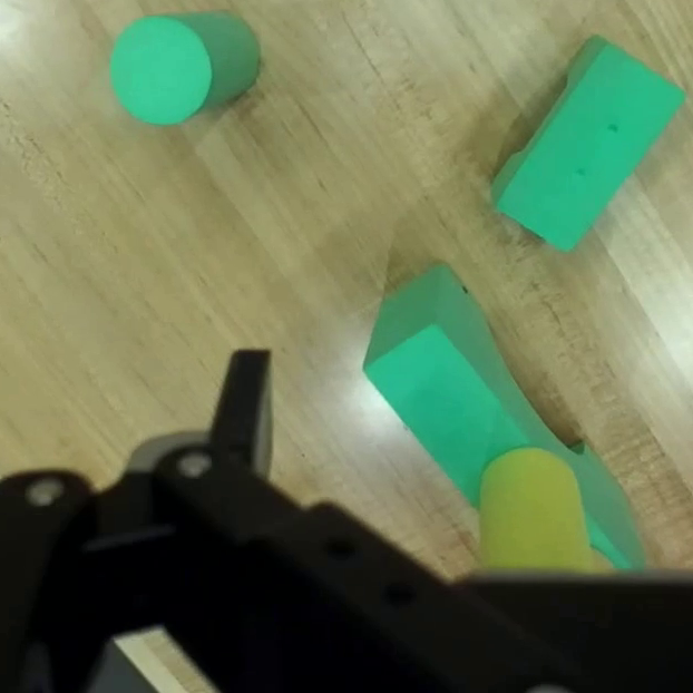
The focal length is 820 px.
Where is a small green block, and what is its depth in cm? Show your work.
Location: (560, 178)
Edges: (530, 230), (640, 62)
Apparent size = sqrt((640 - 530)^2 + (230 - 62)^2) = 201 px
Real size ≈ 7.4 cm
Distance from the camera = focal length * real size / apparent size = 820 * 7.4 / 201 = 30.2 cm
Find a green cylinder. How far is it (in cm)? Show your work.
Location: (184, 65)
Edges: (180, 13), (189, 117)
Apparent size = sqrt((189 - 180)^2 + (117 - 13)^2) = 104 px
Real size ≈ 3.6 cm
Distance from the camera = focal length * real size / apparent size = 820 * 3.6 / 104 = 28.4 cm
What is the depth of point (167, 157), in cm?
38.3
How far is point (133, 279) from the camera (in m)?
0.41
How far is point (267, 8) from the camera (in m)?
0.35
